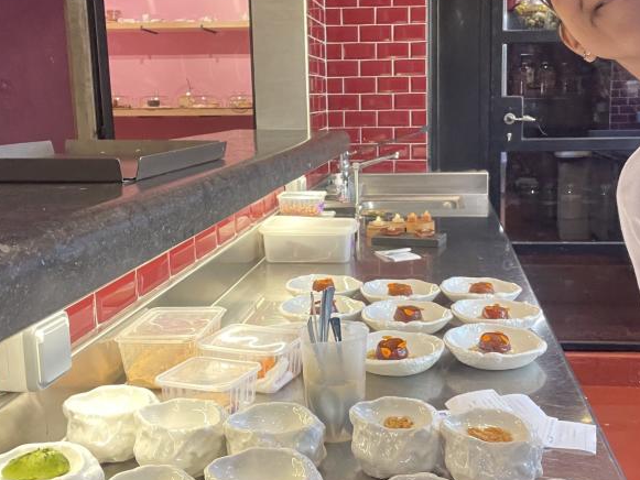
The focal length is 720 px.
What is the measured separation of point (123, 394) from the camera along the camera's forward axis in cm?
131

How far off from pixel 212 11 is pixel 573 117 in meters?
3.34

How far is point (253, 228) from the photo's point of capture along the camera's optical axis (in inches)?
102

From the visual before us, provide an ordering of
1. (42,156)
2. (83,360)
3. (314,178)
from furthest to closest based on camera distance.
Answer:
1. (314,178)
2. (83,360)
3. (42,156)

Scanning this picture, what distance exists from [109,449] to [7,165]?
487mm

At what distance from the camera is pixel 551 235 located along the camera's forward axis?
14.3ft

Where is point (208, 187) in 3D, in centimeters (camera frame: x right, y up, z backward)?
(-15, 7, -102)

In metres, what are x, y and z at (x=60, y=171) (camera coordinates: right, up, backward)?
(-0.37, 0.10, -1.04)

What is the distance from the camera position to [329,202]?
3237mm

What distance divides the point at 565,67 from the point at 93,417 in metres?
3.73

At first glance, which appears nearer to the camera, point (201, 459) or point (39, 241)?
point (39, 241)

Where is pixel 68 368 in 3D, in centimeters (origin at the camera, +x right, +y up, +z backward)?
(-43, -22, -129)

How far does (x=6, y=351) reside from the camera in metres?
1.18

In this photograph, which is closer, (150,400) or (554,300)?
(150,400)

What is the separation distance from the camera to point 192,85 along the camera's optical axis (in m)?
6.16

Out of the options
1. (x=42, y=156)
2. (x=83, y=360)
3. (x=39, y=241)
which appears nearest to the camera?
(x=39, y=241)

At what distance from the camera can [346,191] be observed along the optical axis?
3.20m

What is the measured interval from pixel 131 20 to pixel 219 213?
546cm

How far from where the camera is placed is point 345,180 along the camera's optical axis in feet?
10.5

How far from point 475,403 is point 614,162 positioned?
10.9 ft

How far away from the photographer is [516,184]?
4361mm

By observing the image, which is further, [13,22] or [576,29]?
[13,22]

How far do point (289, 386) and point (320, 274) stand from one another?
0.83 meters
